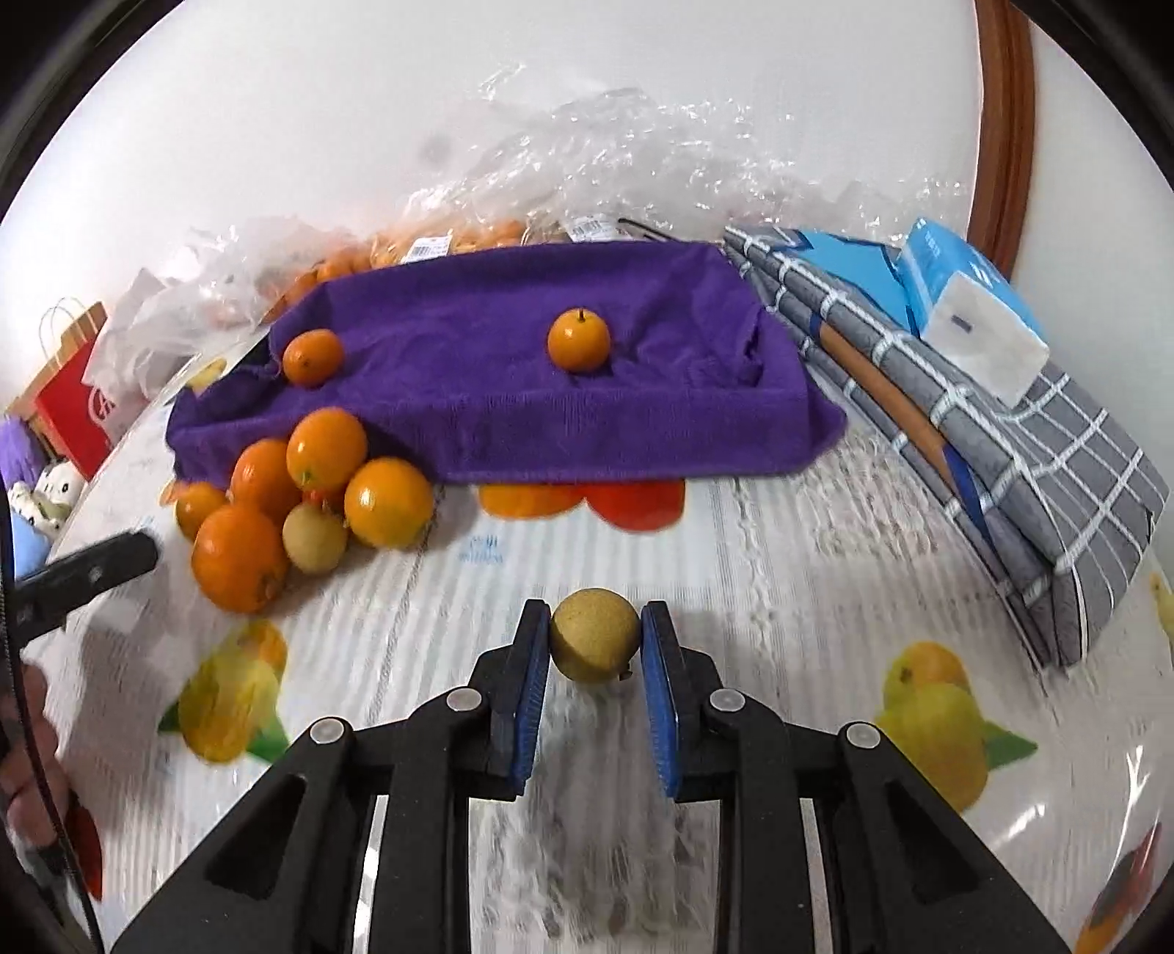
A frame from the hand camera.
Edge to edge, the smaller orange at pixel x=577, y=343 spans 3.1 cm.
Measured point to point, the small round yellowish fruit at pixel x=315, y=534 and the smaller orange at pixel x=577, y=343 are 14.5 cm apart.
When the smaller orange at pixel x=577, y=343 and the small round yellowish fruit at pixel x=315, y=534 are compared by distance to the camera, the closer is the small round yellowish fruit.
